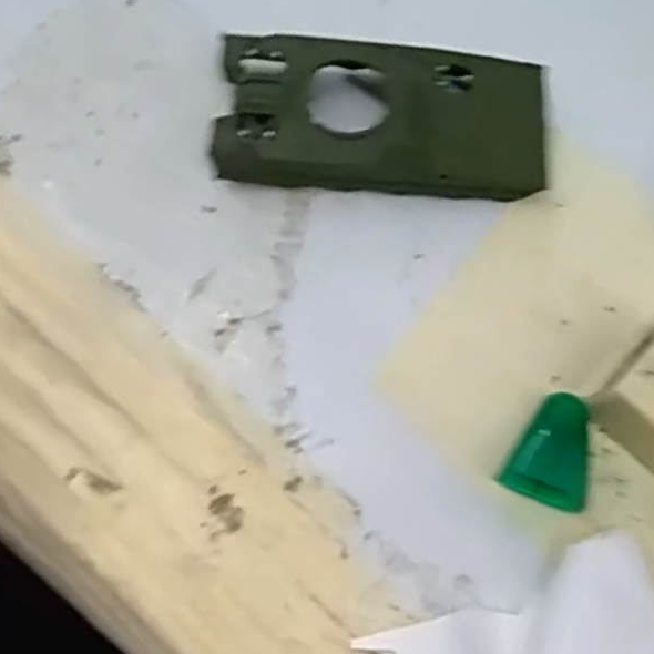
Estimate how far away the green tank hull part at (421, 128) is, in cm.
25.6
